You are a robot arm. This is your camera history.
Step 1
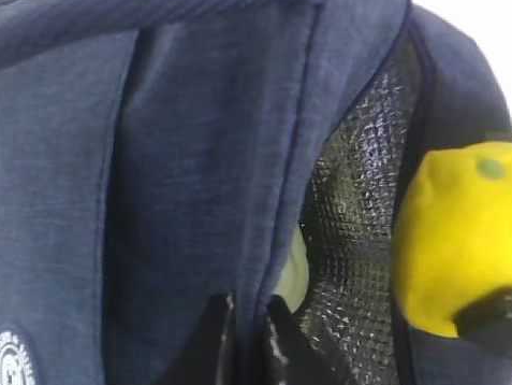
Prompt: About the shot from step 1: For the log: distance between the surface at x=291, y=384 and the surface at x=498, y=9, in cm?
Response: Looks like 60.5cm.

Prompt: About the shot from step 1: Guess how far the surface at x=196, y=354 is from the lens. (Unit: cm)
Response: Estimated at 9.0cm.

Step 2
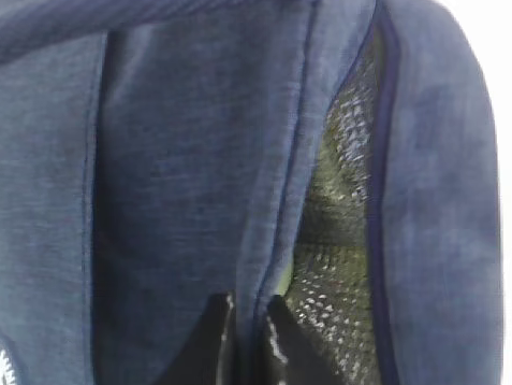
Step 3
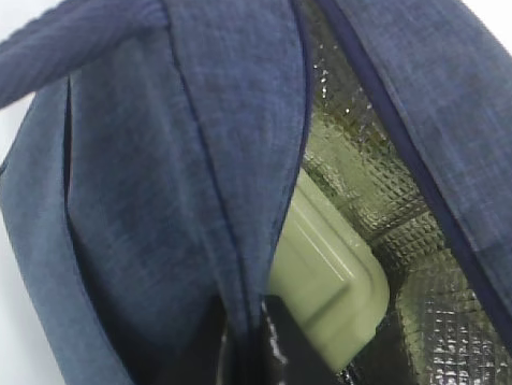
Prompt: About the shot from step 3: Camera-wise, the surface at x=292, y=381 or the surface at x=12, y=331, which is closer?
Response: The surface at x=292, y=381 sits closer.

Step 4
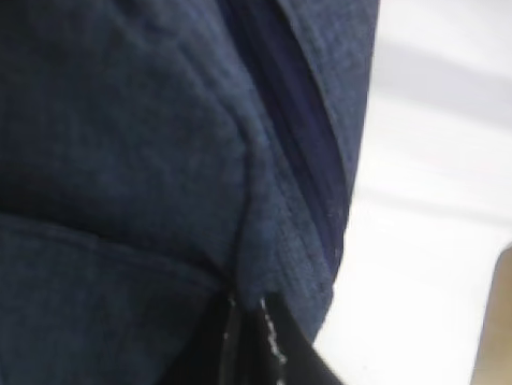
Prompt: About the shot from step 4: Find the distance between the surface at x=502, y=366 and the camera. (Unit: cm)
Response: 114.5cm, roughly.

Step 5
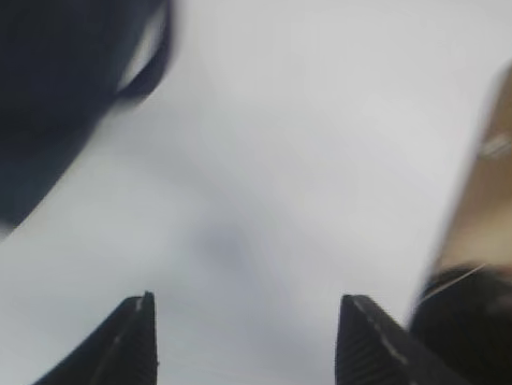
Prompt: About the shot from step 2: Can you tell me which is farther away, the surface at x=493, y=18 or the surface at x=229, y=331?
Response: The surface at x=493, y=18 is farther.

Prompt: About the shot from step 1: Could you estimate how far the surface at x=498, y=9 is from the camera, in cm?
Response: 58.2cm or so.

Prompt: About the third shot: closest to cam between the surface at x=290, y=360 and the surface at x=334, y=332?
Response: Pretty sure it's the surface at x=290, y=360.

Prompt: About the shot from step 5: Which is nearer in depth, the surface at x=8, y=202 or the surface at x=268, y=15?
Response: It looks like the surface at x=8, y=202 is nearer.

